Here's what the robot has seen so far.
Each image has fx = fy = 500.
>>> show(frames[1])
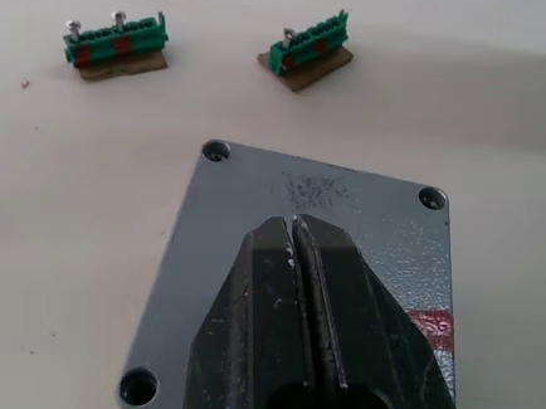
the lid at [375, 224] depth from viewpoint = 12.3 cm
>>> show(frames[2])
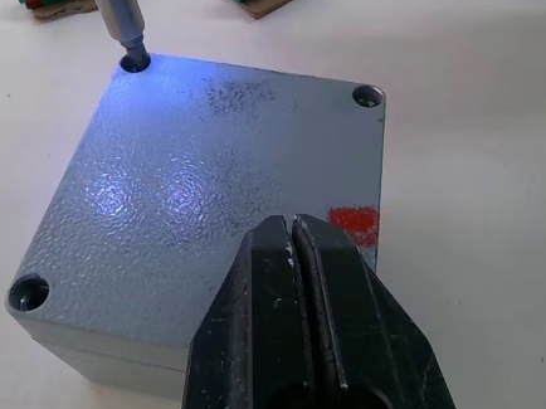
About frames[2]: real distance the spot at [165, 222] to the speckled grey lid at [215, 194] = 1.2 cm
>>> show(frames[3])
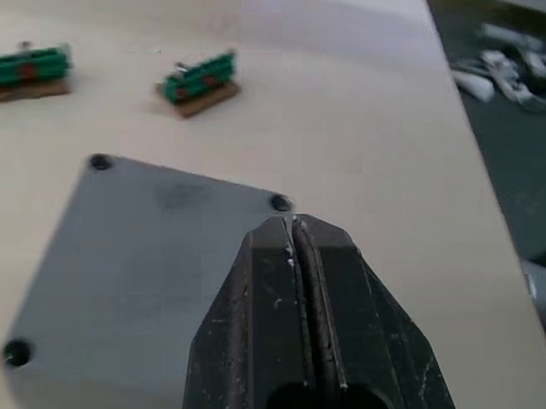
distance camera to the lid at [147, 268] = 12.7 cm
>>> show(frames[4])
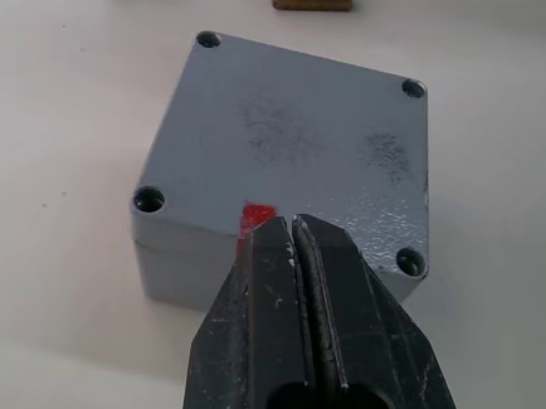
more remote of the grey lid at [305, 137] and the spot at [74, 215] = the spot at [74, 215]
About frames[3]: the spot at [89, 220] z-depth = 13.3 cm
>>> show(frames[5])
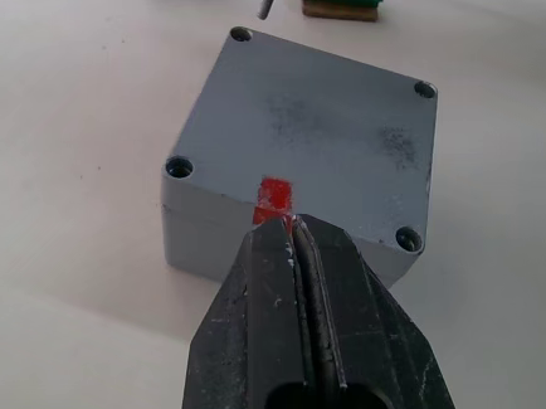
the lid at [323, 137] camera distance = 14.1 cm
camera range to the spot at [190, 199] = 13.0 cm
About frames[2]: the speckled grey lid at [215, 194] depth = 10.1 cm
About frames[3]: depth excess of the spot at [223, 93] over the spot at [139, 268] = 13.0 cm
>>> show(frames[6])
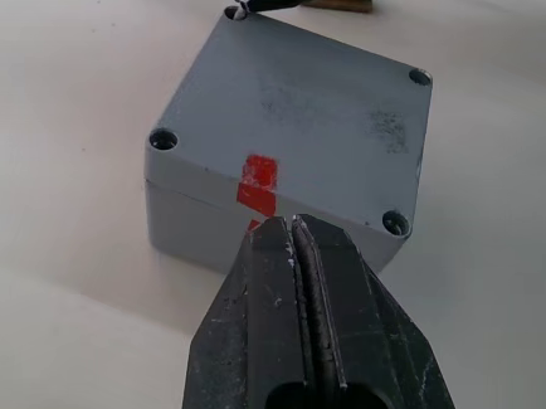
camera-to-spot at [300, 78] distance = 14.3 cm
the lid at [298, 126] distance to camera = 13.2 cm
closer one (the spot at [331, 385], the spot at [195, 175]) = the spot at [331, 385]
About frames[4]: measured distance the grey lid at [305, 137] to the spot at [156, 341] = 7.1 cm
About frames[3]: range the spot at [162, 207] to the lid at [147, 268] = 2.1 cm
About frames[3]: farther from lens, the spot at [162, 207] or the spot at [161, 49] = the spot at [161, 49]
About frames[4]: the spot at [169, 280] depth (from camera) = 13.3 cm
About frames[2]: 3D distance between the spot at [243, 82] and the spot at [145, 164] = 3.2 cm
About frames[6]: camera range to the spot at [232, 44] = 14.4 cm
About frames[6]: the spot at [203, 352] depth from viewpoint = 6.4 cm
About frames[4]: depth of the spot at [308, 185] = 12.2 cm
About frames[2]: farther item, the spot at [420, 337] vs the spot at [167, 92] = the spot at [167, 92]
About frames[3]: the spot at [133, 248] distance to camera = 13.0 cm
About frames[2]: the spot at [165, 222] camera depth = 9.7 cm
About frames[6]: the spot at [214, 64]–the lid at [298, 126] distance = 3.1 cm
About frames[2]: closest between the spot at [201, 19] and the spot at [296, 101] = the spot at [296, 101]
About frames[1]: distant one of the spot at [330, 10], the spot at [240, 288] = the spot at [330, 10]
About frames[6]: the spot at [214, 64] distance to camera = 13.9 cm
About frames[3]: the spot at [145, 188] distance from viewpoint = 14.4 cm
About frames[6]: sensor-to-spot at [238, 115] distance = 13.1 cm
